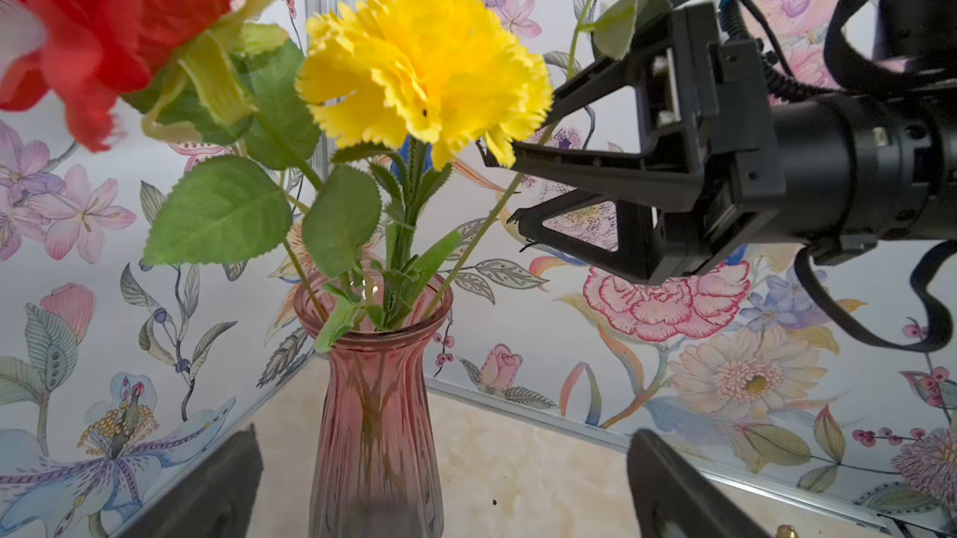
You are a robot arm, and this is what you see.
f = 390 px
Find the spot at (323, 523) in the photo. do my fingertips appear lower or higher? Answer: higher
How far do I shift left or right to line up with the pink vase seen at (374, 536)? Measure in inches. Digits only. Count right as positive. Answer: -1.8
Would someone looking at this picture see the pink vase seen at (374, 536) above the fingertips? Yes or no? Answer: no
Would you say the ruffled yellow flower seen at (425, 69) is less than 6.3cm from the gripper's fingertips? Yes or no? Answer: no
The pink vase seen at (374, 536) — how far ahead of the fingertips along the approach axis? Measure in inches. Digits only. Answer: 3.3
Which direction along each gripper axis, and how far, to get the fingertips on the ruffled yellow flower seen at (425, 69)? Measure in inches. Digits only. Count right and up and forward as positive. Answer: -0.2, 3.0, 2.0
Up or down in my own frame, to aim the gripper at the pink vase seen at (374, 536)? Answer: down
